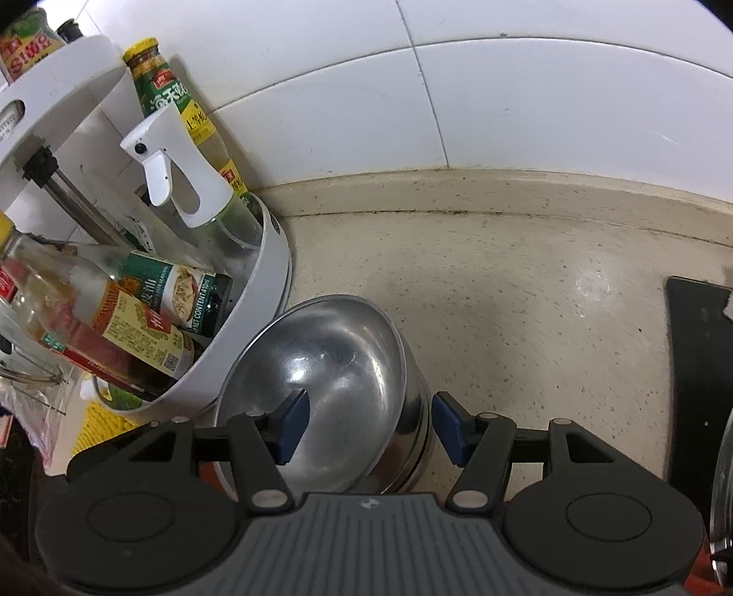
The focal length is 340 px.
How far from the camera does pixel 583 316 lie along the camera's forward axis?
0.223 metres

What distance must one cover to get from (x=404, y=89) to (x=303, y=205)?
0.195 metres

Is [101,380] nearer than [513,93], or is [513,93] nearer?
[513,93]

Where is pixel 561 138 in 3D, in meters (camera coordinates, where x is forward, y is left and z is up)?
(0.222, -0.159, 0.146)

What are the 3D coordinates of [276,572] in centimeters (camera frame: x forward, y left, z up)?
(3.7, 1.3, -3.7)

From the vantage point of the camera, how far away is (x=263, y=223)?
1.088 ft

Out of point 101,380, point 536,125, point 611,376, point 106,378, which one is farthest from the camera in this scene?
point 101,380

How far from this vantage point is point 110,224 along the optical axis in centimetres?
26.7

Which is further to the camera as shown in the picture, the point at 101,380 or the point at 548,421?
the point at 101,380

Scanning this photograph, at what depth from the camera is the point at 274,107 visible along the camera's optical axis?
0.954ft

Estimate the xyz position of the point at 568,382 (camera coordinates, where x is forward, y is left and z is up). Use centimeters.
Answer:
(20.4, -13.7, -4.5)

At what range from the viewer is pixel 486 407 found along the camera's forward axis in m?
0.217

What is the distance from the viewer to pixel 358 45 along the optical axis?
0.211 m

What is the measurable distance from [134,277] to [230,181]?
0.139 metres

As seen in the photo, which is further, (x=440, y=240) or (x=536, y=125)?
(x=440, y=240)

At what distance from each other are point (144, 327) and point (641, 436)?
0.362 meters

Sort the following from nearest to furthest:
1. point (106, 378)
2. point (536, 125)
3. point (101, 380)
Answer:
point (536, 125)
point (106, 378)
point (101, 380)

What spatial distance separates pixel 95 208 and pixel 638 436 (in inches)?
19.58

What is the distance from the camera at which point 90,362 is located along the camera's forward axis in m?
0.228

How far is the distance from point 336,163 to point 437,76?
15.2 cm

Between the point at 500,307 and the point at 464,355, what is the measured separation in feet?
0.160

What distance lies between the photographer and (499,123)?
0.236 m

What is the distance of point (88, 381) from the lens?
33.4cm
